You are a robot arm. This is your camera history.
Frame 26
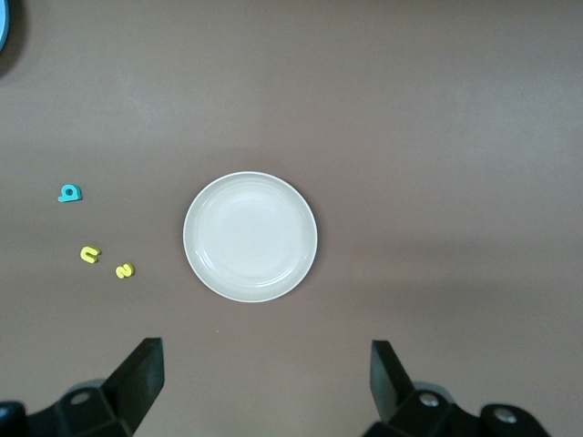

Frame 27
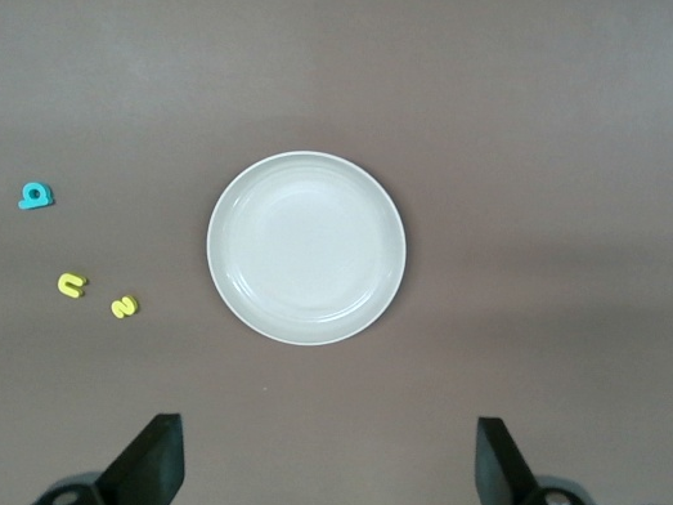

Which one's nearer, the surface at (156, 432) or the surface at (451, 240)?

the surface at (156, 432)

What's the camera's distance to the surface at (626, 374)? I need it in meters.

0.529 m

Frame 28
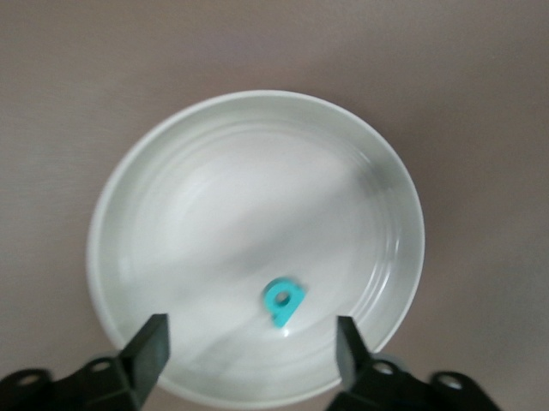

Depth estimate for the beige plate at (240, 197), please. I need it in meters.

0.206 m

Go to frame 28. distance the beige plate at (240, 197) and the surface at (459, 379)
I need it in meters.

0.144 m

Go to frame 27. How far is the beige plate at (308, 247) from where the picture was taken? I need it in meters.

0.519 m

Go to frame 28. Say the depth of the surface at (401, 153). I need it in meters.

0.222 m

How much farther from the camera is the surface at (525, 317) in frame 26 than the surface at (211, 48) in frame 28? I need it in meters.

0.368 m

